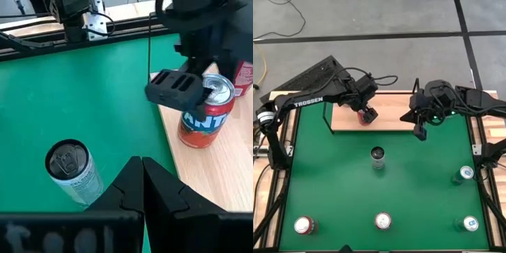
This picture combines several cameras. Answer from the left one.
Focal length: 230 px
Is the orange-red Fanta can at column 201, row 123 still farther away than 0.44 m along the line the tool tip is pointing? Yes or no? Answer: no
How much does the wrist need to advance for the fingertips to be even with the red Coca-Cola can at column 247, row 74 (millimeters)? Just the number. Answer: 295
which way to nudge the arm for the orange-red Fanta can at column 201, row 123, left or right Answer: right
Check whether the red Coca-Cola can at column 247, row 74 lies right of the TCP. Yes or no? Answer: yes
